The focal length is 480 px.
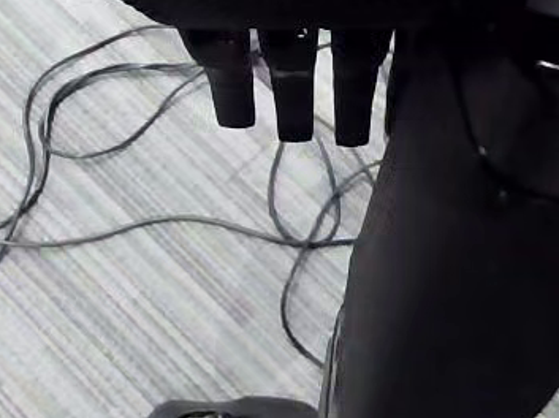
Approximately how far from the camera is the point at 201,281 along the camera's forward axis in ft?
2.115

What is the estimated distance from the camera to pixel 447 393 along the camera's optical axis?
0.097m

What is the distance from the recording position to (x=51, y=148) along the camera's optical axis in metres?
0.694

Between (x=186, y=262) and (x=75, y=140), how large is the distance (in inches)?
8.77

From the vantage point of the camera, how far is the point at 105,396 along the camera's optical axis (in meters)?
0.618

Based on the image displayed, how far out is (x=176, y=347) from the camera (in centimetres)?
62.7

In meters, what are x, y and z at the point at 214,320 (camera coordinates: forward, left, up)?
(0.632, 0.075, -0.136)

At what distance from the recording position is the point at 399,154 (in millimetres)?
81

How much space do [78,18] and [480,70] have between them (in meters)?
0.792

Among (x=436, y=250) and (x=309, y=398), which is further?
(x=309, y=398)

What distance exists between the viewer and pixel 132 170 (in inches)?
26.90

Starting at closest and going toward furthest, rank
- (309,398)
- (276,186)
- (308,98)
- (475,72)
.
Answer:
(475,72) < (308,98) < (309,398) < (276,186)

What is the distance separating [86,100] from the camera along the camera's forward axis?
709 mm

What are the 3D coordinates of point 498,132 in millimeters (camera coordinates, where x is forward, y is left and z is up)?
(61, -30, 10)

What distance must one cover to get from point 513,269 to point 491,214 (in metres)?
0.011

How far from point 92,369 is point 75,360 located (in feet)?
0.076

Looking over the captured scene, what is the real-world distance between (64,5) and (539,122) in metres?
0.820

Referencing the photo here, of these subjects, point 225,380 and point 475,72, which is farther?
point 225,380

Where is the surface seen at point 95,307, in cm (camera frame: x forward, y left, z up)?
(64.3, 21.4, -11.7)

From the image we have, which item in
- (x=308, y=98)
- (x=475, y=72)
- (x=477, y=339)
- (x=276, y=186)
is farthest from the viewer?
(x=276, y=186)

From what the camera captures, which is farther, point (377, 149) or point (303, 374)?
point (377, 149)

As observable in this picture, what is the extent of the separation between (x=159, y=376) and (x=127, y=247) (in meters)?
0.160

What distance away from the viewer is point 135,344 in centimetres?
63.0
